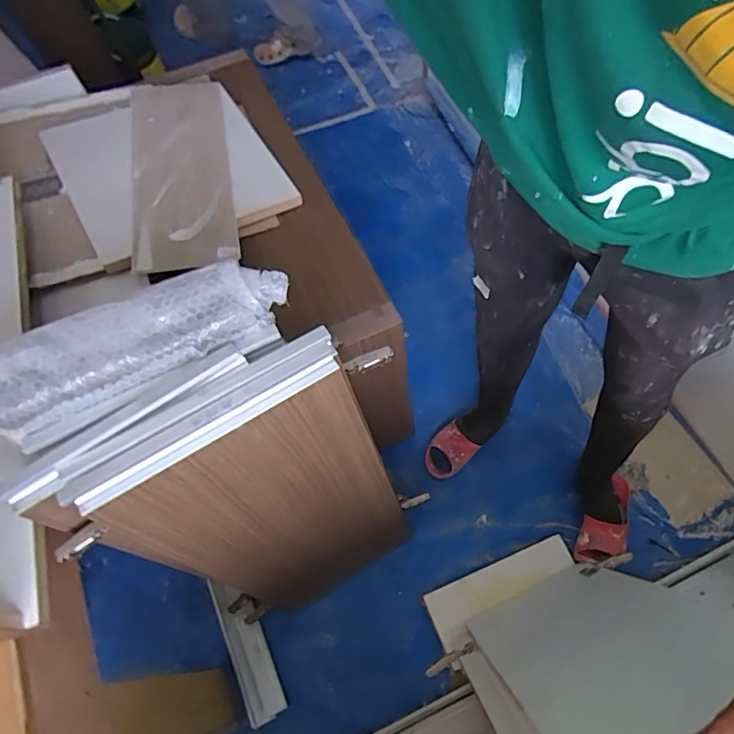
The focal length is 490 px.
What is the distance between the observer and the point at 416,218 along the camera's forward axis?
174.6 centimetres

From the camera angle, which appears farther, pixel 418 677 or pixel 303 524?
pixel 418 677

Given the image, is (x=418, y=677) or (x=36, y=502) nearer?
(x=36, y=502)

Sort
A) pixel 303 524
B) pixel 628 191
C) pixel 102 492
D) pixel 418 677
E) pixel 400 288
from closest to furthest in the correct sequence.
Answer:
pixel 628 191, pixel 102 492, pixel 303 524, pixel 418 677, pixel 400 288

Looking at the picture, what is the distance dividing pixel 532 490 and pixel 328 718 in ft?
2.402

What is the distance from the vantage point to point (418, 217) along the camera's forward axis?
1749 millimetres

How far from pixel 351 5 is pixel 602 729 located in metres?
2.737

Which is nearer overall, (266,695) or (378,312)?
(378,312)

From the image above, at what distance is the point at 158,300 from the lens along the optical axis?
0.641 m

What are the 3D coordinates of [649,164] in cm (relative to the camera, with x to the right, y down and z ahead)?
(16.2, -11.3, 28.4)

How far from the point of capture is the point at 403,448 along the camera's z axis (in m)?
1.307

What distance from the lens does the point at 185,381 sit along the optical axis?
24.18 inches

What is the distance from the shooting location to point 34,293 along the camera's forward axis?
0.945 metres

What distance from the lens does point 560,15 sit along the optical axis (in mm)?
243

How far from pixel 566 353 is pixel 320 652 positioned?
1.075 metres

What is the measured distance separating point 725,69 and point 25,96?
143.6 centimetres

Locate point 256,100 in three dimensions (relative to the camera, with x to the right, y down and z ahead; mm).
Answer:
(-230, -570, 1240)

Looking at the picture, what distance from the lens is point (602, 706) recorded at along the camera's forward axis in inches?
33.57

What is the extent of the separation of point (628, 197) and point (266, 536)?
0.733 meters

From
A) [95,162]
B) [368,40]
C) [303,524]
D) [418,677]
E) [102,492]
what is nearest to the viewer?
[102,492]

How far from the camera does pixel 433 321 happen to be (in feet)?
4.934

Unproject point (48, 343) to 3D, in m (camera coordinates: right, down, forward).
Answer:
(-0.357, -0.017, 0.622)

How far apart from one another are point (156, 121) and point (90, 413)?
0.818 m
